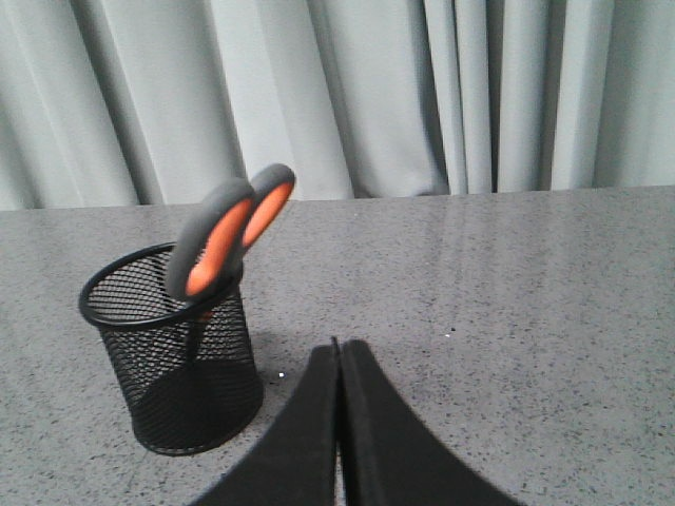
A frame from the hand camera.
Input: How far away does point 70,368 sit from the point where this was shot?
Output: 15 in
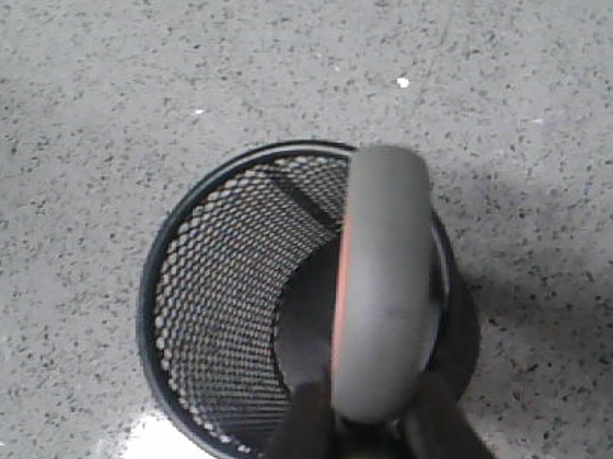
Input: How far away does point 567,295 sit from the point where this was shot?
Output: 10 in
